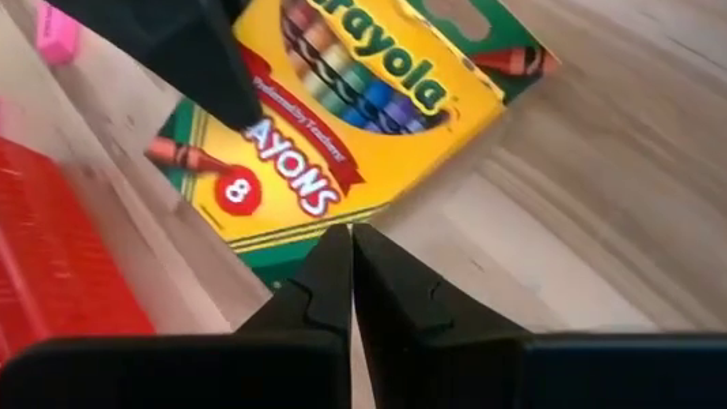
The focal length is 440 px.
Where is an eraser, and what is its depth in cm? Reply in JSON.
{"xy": [56, 41], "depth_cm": 24.6}
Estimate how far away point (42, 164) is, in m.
0.23
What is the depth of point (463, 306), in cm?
6.6
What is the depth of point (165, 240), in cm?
19.9
